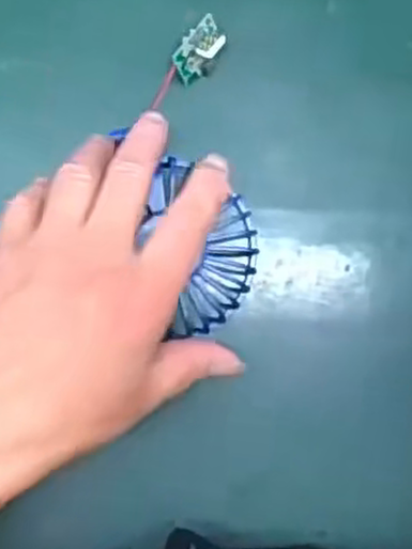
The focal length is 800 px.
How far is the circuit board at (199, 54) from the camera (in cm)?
38.4
